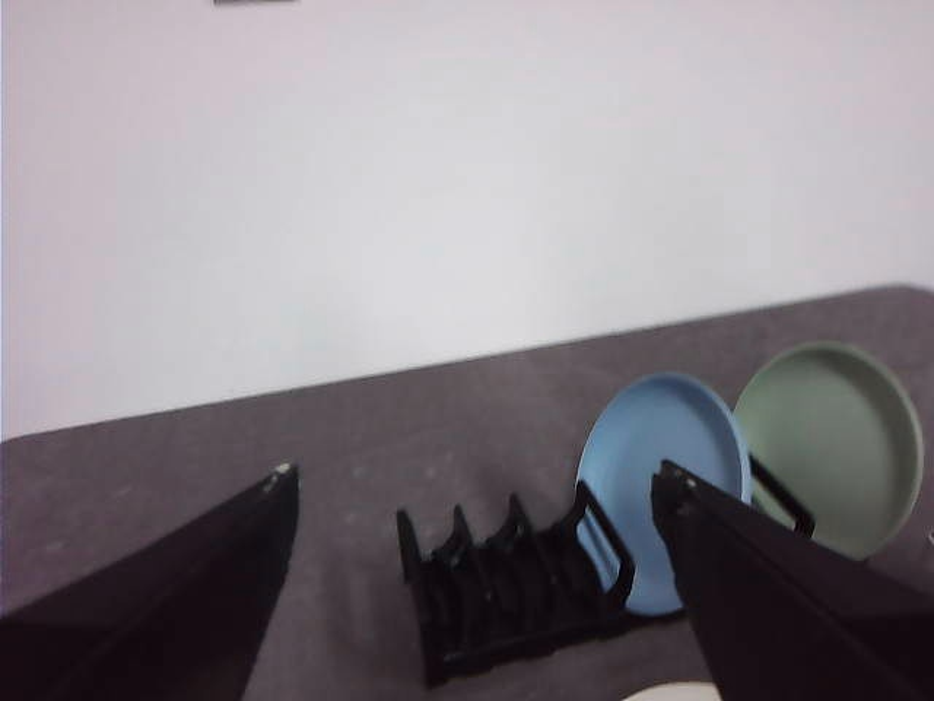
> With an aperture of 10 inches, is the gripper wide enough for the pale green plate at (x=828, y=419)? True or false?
True.
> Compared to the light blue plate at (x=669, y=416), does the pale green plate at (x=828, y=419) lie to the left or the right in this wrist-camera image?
Right.
